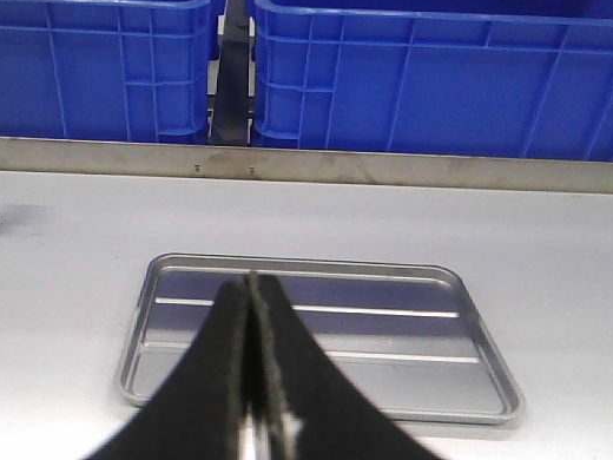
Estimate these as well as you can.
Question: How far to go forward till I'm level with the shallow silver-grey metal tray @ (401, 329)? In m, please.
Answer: Approx. 0.234 m.

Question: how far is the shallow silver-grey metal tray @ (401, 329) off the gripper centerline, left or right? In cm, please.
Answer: 10.5 cm right, roughly.

